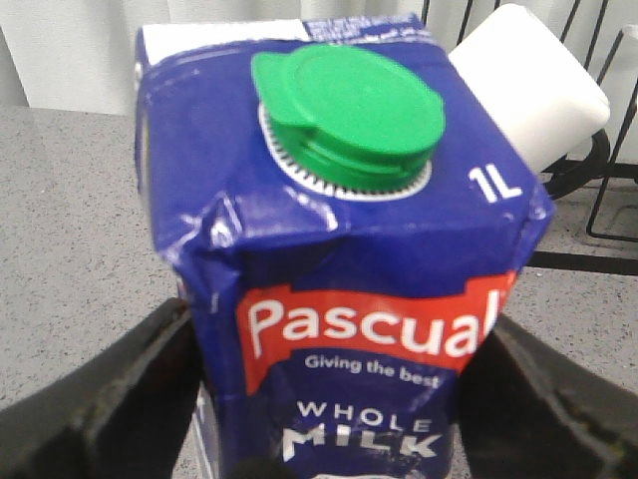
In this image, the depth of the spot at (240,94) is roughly 3.1 inches.
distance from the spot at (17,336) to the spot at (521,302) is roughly 12.5 inches
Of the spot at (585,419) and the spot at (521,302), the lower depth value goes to the spot at (585,419).
